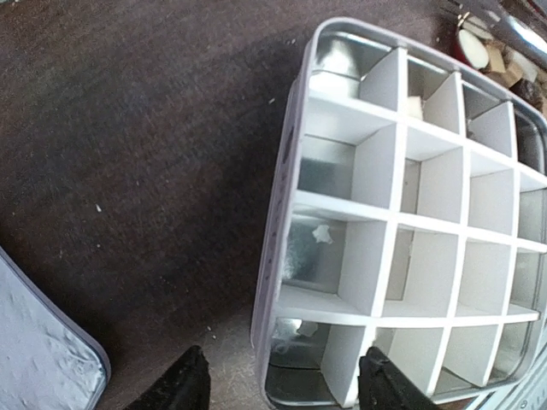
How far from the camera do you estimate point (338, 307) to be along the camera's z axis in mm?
122

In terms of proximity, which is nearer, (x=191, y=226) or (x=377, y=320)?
(x=377, y=320)

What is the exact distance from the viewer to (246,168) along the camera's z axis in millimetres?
159

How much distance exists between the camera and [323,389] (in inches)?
4.93

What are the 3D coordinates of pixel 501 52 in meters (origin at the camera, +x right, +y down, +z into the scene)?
(0.198, -0.145, 0.178)

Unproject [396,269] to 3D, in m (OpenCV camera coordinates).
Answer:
(0.071, 0.035, 0.166)

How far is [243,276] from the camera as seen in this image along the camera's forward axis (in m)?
0.155

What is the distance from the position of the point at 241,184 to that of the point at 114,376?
145 mm

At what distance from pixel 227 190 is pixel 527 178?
0.189 meters

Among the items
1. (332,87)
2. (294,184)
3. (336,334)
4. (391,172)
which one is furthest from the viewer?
(332,87)

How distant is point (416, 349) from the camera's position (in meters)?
0.134

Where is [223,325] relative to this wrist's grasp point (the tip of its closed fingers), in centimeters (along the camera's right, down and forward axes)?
(-3.4, 1.0, 5.9)

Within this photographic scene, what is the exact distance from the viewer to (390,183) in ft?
0.399

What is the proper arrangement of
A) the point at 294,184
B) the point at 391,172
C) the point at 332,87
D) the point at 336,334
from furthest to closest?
the point at 332,87
the point at 336,334
the point at 391,172
the point at 294,184

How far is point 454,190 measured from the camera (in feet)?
0.438

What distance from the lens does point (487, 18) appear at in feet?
0.582

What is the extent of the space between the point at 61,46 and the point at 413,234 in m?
0.279

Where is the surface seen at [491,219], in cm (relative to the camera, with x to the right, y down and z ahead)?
(13.2, 0.4, 14.8)

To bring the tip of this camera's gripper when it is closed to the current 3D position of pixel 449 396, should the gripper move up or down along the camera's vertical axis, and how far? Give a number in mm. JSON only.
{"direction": "down", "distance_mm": 45}

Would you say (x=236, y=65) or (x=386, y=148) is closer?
(x=386, y=148)

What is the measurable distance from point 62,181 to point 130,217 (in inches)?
2.12

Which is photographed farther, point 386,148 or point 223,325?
point 223,325

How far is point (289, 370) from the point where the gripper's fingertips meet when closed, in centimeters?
6.8

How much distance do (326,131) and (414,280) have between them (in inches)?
4.01

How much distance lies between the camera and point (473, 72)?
12.6 cm

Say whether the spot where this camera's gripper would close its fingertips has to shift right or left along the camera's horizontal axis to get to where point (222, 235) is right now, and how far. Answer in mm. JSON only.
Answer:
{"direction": "left", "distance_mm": 33}

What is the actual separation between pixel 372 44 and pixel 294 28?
68mm
